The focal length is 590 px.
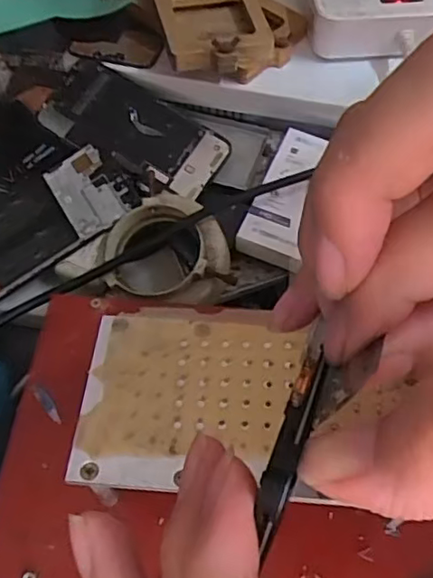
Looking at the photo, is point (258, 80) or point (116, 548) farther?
point (258, 80)

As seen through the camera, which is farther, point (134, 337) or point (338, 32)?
point (338, 32)

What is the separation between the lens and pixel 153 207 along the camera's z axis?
1.371 ft

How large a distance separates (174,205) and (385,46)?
0.222 meters

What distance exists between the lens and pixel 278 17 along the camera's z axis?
0.492 m

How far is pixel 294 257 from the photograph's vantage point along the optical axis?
1.351ft

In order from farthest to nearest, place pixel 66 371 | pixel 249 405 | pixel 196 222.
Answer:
pixel 196 222 → pixel 66 371 → pixel 249 405

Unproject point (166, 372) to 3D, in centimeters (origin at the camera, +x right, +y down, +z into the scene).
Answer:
(-2.3, 3.9, 28.1)

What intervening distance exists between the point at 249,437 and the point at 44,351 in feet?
0.474

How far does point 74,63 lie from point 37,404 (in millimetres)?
295

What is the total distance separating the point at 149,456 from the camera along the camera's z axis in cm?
26.1

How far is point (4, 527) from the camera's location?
298 mm

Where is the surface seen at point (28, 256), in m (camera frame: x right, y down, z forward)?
(-0.133, -0.023, 0.428)

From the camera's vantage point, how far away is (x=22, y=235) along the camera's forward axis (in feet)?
1.434

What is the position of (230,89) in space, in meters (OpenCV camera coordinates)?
(0.011, -0.160, 0.470)

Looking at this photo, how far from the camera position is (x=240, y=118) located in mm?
498

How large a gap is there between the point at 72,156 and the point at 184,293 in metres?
0.142

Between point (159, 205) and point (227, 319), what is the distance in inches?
5.91

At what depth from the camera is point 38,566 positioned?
0.288 m

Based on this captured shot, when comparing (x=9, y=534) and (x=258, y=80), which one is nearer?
(x=9, y=534)

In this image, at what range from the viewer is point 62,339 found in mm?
353

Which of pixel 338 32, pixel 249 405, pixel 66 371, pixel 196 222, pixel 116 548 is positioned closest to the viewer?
pixel 116 548

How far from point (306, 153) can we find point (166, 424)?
0.846 feet
